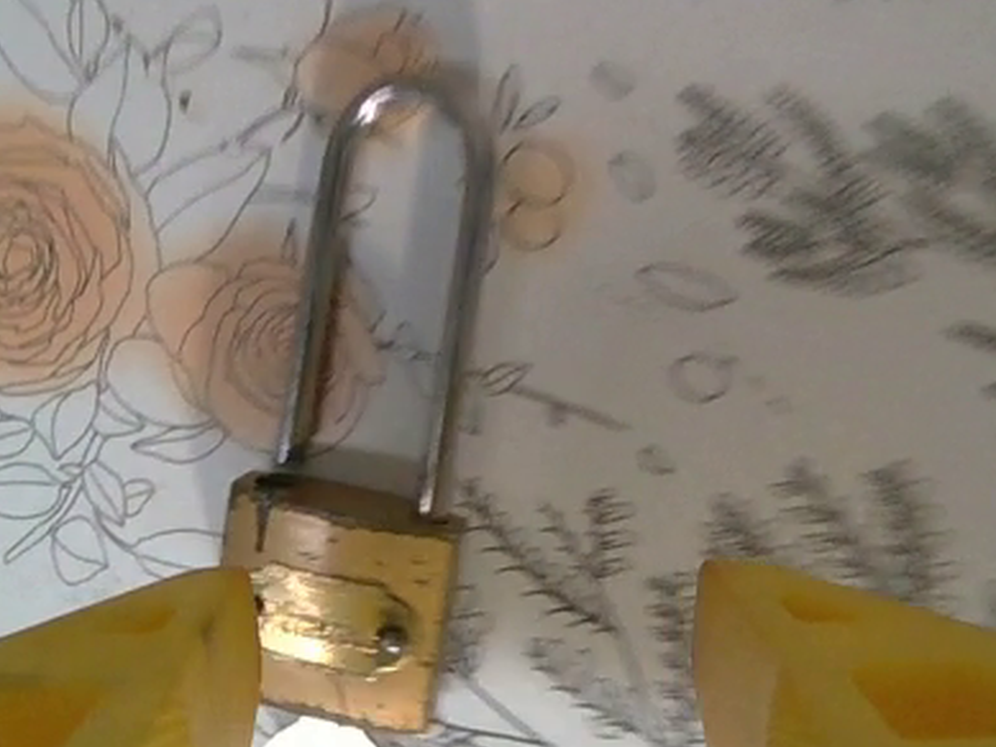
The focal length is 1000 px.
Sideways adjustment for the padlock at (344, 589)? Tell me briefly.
Roughly 1.6 centimeters left.

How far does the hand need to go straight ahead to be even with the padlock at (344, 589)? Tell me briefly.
The padlock at (344, 589): 2.3 centimeters.

